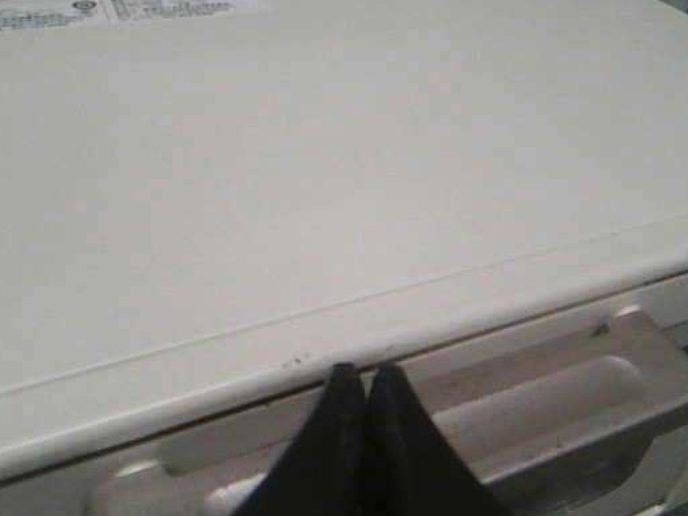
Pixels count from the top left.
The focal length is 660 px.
Prompt: What distance separates the surface at (x=156, y=178) from the camera (centimetres)? Return JSON.
Response: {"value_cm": 17.6}

Prompt: distance camera the surface at (x=376, y=269)
[centimetres] Return JSON.
Response: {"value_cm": 14.7}

Prompt: Can you tell how far the surface at (x=671, y=195) is from the camera (centimetres)? Return JSON.
Response: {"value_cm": 17.6}

Prompt: Work out how far the surface at (x=281, y=202) is from the surface at (x=671, y=195). [centimetres] Return JSON.
Response: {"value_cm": 10.5}

Prompt: How far is the surface at (x=600, y=305) from the surface at (x=548, y=288) (centimetres)? Return JSON.
Response: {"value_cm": 1.9}

